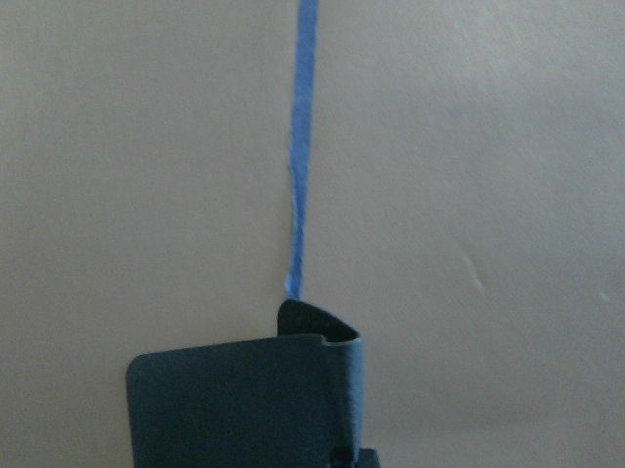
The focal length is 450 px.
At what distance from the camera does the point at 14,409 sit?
22.9cm

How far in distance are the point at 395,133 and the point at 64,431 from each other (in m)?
0.213

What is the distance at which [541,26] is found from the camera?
18.6 cm

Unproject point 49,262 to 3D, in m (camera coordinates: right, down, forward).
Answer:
(-0.137, 0.016, 0.233)

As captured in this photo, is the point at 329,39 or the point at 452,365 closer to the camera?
the point at 452,365

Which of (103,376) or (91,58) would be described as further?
(91,58)

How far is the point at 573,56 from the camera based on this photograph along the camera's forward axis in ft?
0.595

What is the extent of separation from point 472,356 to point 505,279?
0.109 feet

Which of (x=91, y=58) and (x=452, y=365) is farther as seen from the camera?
(x=91, y=58)

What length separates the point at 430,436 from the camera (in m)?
0.179

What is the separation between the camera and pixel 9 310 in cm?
23.6

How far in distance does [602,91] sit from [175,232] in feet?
0.634

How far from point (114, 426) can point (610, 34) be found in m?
0.275

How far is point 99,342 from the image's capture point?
8.69 inches

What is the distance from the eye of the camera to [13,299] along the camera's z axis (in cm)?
23.6

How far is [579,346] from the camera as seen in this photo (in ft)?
0.554

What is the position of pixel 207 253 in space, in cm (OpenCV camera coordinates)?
(-5.0, 1.0, 21.3)

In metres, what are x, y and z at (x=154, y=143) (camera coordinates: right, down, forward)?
(-0.080, -0.045, 0.227)

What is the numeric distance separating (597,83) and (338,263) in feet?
0.414

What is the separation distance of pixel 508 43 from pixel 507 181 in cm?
5.9

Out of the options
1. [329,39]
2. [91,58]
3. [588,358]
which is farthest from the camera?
[91,58]

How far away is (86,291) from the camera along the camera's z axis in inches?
8.90

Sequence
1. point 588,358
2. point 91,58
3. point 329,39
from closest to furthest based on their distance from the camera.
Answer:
point 588,358 → point 329,39 → point 91,58
